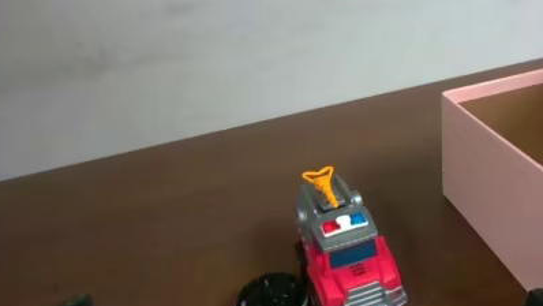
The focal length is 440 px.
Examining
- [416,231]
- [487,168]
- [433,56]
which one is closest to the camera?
[487,168]

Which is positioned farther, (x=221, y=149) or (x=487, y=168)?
(x=221, y=149)

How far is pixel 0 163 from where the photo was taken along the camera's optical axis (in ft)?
2.06

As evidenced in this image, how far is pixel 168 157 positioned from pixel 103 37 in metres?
0.17

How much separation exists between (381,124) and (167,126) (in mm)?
293

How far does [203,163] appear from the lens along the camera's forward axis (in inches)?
22.08

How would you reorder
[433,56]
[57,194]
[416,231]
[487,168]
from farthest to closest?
[433,56]
[57,194]
[416,231]
[487,168]

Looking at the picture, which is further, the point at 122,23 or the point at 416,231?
the point at 122,23

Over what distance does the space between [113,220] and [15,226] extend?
12.1cm

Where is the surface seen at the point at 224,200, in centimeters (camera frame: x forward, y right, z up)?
(47.4, -4.8, -5.0)

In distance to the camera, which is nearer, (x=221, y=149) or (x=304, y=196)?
(x=304, y=196)

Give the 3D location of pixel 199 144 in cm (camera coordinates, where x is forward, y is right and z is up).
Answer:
(61.3, -9.5, 1.2)

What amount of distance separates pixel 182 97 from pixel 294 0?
0.645 ft

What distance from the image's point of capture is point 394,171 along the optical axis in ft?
1.48

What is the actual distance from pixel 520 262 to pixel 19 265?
44.2 cm

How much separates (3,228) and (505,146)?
517mm

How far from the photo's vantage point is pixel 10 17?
0.55 m

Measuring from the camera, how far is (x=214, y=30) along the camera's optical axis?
58.0cm

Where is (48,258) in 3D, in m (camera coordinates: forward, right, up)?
(0.448, -0.214, -0.102)

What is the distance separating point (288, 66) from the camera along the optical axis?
1.999 feet

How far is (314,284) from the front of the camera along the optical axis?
299 mm

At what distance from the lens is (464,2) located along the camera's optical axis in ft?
1.94

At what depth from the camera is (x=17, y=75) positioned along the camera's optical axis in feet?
1.91
